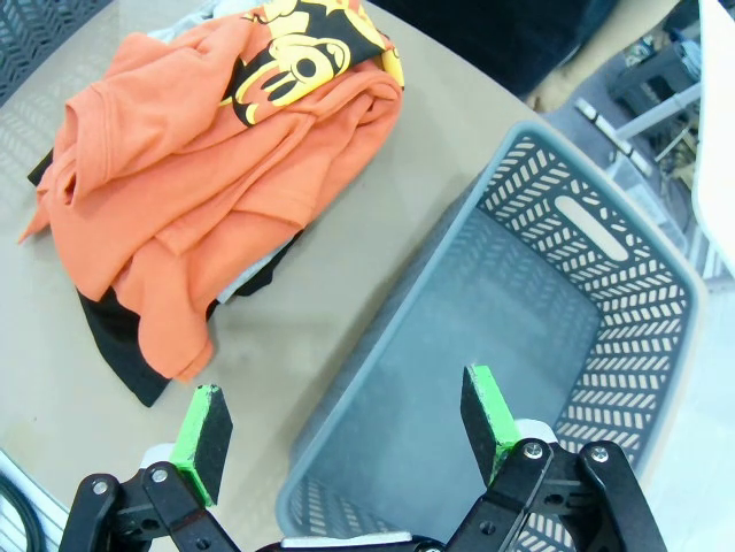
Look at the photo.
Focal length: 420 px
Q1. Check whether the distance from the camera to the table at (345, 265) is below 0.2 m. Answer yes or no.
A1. no

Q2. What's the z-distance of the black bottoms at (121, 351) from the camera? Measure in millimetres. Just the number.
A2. 283

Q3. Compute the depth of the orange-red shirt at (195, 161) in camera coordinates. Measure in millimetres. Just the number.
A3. 243

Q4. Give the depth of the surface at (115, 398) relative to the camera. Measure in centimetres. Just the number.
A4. 28.8

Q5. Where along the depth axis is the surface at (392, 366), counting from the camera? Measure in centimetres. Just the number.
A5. 33.8

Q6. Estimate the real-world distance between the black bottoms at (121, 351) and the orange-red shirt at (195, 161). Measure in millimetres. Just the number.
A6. 159

